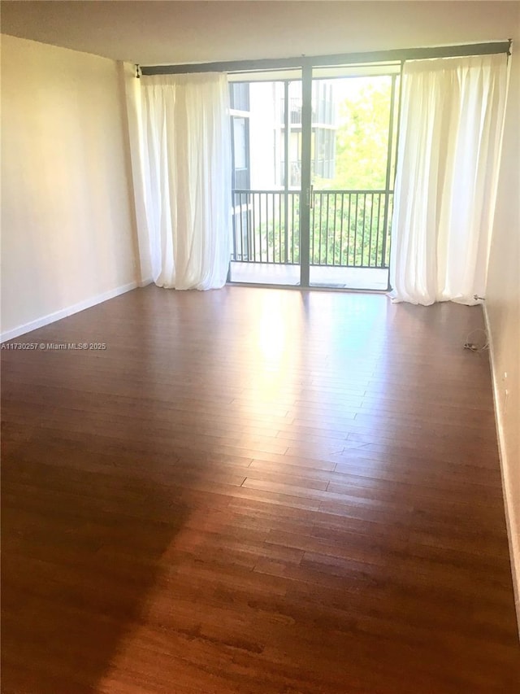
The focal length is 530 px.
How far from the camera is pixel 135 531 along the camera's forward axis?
2.13m

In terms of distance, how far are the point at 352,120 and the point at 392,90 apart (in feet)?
1.87

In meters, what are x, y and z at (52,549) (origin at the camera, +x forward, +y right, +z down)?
(2.05, -0.80, 0.78)

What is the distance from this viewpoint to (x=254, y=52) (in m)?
4.67

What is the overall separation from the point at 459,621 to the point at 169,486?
4.27ft

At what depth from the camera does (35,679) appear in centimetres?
154

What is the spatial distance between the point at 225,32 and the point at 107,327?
2.50 metres

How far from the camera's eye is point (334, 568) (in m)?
1.92

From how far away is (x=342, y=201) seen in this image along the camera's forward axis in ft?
21.8

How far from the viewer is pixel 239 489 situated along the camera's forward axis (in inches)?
93.7

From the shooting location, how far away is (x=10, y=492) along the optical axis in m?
2.40

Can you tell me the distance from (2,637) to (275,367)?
2.41m

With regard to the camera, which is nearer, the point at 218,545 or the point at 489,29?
the point at 218,545

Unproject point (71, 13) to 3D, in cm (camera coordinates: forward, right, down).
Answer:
(329, -117, -207)

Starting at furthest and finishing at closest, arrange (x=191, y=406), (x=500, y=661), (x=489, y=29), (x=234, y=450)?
(x=489, y=29) > (x=191, y=406) > (x=234, y=450) > (x=500, y=661)

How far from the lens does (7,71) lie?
158 inches

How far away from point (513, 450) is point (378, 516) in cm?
62

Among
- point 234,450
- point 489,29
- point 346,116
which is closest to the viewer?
point 234,450

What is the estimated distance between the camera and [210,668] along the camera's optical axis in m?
1.55

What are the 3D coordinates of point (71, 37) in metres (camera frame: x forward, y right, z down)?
(4.01, -1.42, -2.34)

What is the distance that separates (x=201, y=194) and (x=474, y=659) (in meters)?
4.93

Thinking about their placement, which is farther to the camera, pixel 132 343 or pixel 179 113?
pixel 179 113

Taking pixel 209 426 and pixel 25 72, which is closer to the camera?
pixel 209 426
